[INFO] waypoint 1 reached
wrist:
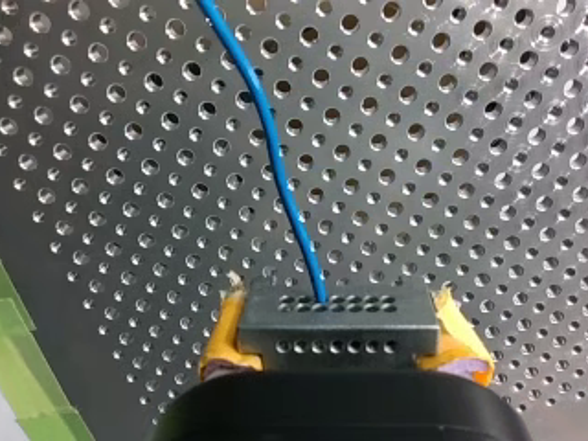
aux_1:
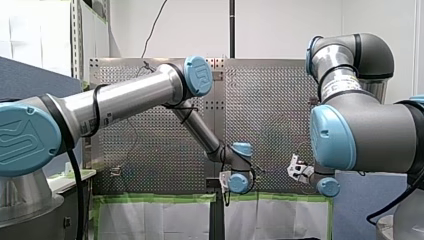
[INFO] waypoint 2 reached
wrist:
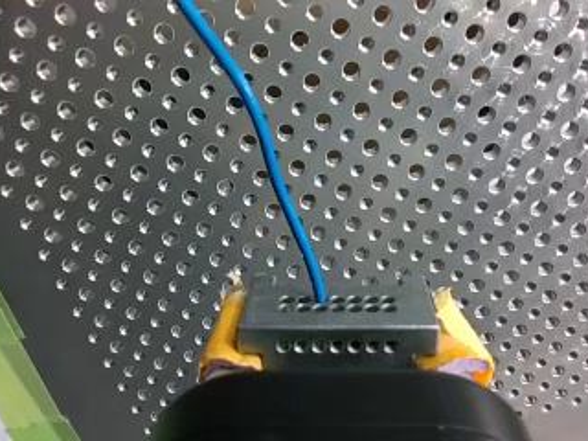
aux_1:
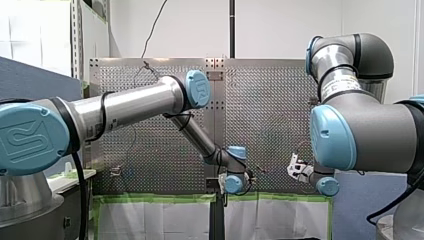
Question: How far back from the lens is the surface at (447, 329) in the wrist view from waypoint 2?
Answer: 117 mm

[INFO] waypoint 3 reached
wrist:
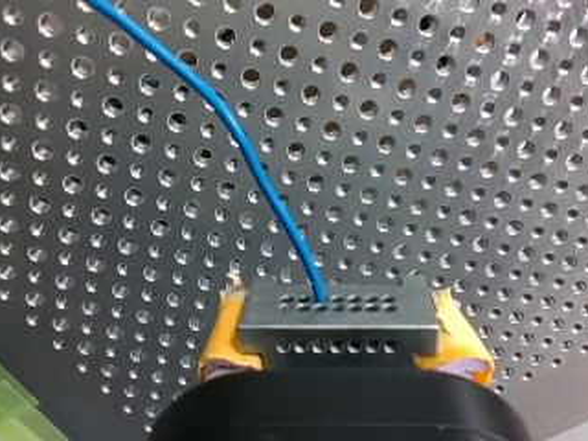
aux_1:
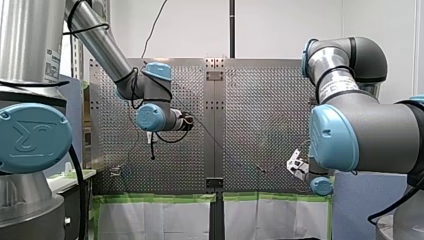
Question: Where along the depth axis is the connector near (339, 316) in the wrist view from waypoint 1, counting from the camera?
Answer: 113 mm

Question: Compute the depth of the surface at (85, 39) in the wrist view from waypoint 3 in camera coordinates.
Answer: 245 mm

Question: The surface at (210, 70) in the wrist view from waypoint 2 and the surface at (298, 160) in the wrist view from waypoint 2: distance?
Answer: 62 mm

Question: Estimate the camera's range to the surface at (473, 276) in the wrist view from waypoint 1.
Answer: 324 mm

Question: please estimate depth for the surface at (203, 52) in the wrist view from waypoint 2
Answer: 269 mm

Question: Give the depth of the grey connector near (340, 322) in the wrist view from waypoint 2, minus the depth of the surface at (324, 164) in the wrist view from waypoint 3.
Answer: -163 mm

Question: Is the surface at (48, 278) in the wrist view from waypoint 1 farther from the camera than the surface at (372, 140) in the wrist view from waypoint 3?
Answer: Yes

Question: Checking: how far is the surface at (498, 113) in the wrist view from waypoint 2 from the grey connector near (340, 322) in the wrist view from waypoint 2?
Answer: 204 mm

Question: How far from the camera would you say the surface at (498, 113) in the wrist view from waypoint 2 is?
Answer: 277 mm

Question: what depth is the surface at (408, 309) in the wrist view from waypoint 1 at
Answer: 115 mm

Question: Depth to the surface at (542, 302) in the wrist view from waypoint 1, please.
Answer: 330 mm

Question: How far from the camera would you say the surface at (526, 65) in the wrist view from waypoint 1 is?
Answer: 274 mm

